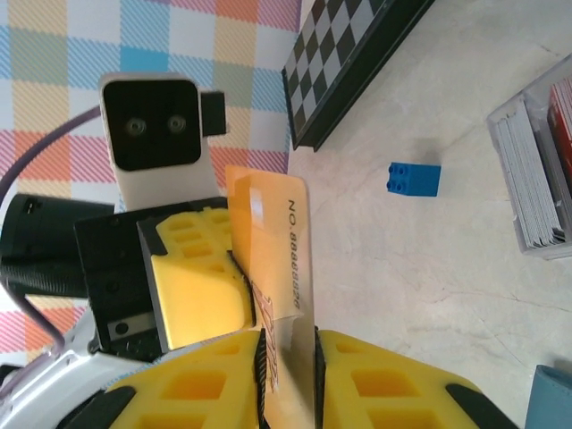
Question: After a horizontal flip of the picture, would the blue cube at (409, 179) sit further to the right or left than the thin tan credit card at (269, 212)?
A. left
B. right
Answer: A

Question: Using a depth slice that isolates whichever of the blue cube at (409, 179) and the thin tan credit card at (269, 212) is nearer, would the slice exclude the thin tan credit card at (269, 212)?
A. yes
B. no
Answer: B

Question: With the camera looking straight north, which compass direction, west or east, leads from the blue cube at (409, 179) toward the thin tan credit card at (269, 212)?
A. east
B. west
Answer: B

